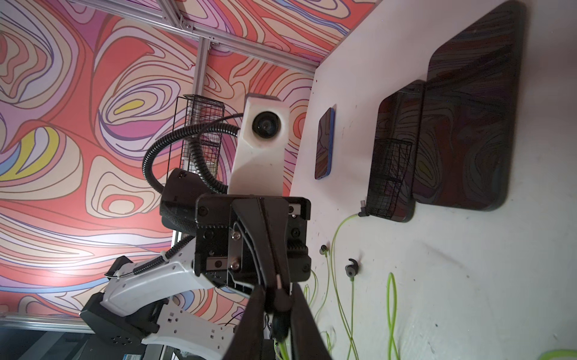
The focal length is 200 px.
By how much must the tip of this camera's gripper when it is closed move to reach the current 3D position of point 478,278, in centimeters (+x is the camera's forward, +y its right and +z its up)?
(5.4, 14.8, -1.8)

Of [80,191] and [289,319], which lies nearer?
[289,319]

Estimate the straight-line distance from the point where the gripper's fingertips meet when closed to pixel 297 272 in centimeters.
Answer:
8.6

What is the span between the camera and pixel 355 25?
1.566ft

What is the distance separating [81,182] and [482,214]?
3.122ft

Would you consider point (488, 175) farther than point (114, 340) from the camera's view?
No

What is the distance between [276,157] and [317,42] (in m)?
0.561

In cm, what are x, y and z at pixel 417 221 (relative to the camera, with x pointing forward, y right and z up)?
(20.8, 14.4, -4.0)

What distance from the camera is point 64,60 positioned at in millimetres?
610

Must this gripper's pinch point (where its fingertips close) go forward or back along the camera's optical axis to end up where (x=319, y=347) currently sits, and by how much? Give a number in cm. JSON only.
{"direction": "back", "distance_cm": 3.3}

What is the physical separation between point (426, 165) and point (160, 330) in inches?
19.02

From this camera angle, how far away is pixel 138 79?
2.123ft

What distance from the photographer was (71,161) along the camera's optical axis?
0.651 m

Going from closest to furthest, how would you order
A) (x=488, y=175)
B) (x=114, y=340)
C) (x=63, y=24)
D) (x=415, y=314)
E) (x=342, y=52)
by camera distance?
(x=488, y=175) < (x=415, y=314) < (x=114, y=340) < (x=342, y=52) < (x=63, y=24)

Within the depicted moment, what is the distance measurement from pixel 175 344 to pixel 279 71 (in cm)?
76.8

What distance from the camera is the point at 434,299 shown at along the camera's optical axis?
0.584ft

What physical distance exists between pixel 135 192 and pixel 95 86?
0.330 m

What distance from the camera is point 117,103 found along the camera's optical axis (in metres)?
0.647

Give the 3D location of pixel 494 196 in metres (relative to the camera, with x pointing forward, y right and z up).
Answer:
(0.145, 0.155, -0.012)

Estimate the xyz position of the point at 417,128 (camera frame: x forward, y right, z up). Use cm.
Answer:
(22.3, 15.3, 5.2)

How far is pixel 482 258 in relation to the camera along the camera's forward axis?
5.87 inches

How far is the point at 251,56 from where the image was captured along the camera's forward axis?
2.312 feet

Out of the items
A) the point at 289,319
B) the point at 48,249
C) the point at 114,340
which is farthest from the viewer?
the point at 48,249

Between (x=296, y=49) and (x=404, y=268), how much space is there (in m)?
0.664

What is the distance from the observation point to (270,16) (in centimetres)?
53.5

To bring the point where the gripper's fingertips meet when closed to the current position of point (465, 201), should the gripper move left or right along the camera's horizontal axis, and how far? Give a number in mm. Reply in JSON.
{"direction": "right", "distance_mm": 150}

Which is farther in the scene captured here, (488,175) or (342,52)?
(342,52)
